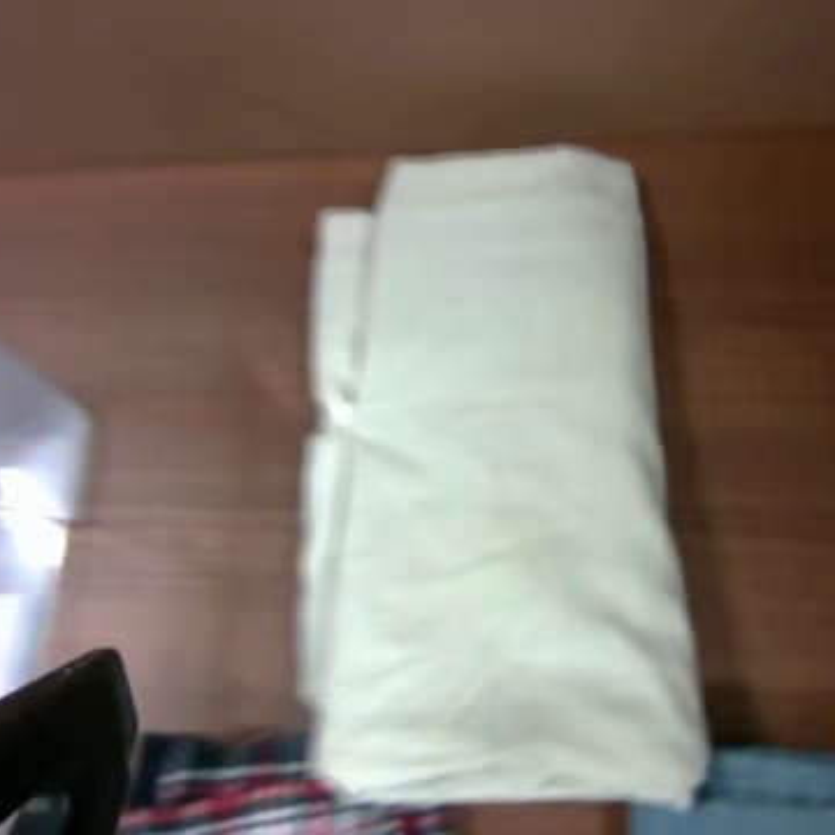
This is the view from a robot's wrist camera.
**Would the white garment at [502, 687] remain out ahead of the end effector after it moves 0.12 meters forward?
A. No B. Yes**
B

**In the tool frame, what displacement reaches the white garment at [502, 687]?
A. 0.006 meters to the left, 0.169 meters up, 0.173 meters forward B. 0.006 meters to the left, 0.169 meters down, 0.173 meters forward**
B

